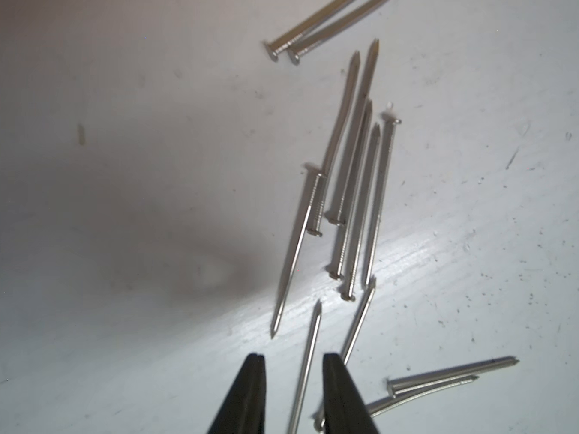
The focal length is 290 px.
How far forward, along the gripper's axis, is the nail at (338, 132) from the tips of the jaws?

0.06 m

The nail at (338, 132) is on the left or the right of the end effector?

right

